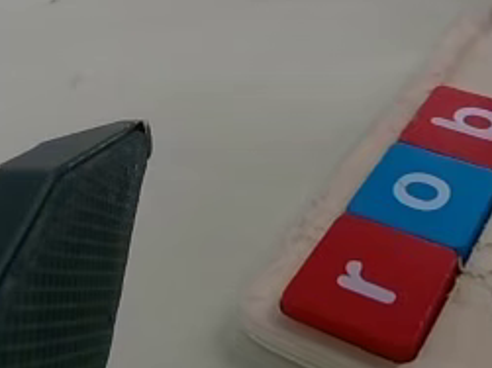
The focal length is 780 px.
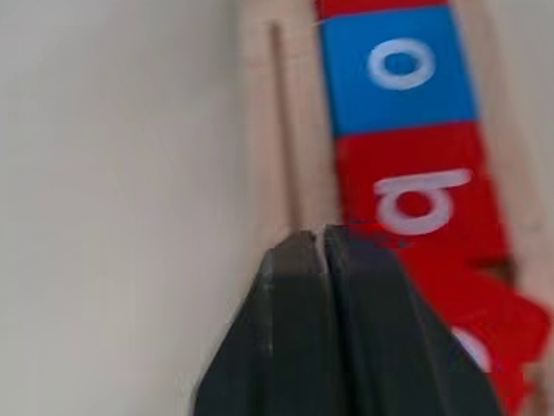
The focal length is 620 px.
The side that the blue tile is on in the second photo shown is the right.
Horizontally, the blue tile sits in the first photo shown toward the right.
